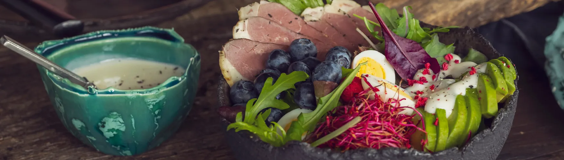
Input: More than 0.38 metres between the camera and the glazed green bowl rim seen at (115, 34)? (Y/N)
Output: Y
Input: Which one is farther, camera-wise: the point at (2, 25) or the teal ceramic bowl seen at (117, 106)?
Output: the point at (2, 25)
